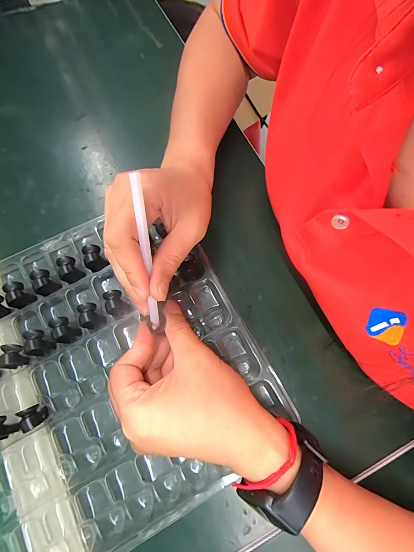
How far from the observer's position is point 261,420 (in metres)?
0.170

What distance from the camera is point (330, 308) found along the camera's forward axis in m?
0.236

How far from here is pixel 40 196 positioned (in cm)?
31.8

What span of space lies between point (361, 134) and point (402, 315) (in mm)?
113

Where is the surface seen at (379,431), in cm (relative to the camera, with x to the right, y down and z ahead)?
(15.0, 13.6, 25.1)

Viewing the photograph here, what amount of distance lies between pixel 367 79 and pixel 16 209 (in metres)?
0.336

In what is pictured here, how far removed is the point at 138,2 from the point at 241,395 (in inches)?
22.88

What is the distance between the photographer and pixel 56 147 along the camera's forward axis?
0.330 metres

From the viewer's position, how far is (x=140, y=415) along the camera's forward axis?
0.168 meters

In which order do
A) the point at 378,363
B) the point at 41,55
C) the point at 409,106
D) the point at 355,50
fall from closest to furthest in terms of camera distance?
the point at 409,106
the point at 355,50
the point at 378,363
the point at 41,55

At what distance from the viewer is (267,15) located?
21.8 cm

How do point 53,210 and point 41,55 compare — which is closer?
point 53,210

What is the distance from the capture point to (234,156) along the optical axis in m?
0.328

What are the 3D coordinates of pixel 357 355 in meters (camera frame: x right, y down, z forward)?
(0.119, 0.063, 0.228)

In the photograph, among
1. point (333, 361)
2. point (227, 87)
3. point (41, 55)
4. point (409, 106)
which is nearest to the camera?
point (409, 106)

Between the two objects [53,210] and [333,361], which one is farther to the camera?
[53,210]

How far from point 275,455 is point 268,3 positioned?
1.014ft

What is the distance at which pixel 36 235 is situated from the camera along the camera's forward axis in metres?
0.312

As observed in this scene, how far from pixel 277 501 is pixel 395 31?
0.796 feet

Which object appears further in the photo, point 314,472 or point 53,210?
point 53,210

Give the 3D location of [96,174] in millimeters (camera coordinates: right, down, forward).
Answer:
(-125, -114, 324)

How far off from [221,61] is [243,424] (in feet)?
1.046

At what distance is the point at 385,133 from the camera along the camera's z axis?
0.156 metres
